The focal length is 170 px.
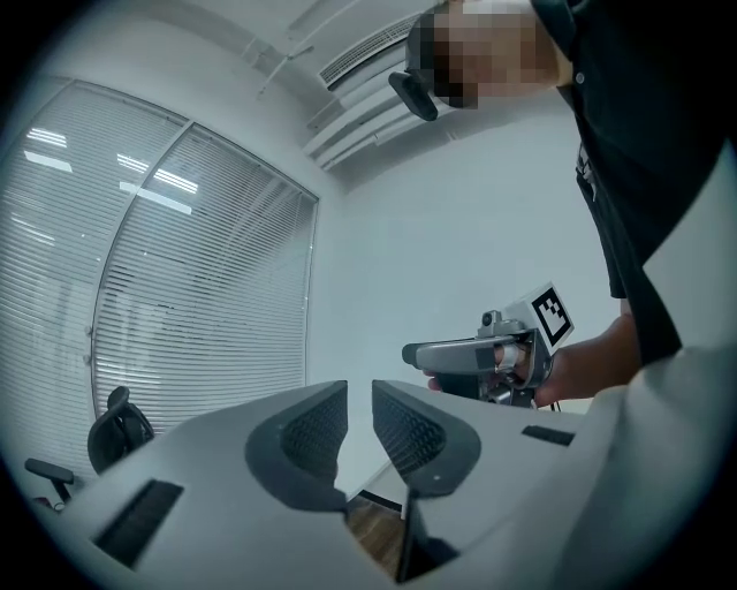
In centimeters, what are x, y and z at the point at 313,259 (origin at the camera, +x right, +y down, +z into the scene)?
(-38.7, -25.2, 121.3)

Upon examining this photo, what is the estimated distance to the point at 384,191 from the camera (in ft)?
4.45

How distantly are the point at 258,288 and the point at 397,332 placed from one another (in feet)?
2.78

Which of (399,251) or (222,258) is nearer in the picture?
(222,258)

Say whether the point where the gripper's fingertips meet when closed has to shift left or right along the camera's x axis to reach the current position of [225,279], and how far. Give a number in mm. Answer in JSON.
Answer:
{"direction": "left", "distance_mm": 723}

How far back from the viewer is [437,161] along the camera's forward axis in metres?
1.14

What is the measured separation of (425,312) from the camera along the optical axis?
3.165 feet

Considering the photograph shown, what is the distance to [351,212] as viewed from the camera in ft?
4.93

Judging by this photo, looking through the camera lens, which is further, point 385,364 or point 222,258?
point 385,364

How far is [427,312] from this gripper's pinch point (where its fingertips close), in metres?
0.92

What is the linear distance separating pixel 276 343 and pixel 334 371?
456 mm

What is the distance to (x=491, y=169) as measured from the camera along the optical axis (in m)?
0.90

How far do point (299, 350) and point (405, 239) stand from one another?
1.02 metres

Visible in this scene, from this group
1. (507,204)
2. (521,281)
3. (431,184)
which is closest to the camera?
(521,281)

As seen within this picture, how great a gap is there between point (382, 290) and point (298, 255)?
631 mm

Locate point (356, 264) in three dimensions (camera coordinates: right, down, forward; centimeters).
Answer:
(-8.3, -23.1, 131.6)

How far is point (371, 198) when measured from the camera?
1.41m

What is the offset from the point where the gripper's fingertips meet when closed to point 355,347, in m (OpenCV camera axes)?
(-0.090, 0.307, 1.040)

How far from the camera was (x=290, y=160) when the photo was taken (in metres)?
1.10

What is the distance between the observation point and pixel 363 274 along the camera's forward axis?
1.26m

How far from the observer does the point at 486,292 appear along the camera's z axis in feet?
2.66

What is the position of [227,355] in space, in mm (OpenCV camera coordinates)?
(-679, 297, 685)

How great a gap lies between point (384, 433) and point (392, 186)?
5.254 ft

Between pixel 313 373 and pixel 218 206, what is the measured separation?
114.1 centimetres

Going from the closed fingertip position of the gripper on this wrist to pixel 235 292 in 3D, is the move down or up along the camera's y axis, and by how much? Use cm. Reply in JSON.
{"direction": "up", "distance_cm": 6.6}

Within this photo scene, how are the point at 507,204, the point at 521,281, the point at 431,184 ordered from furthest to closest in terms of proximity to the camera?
the point at 431,184 → the point at 507,204 → the point at 521,281
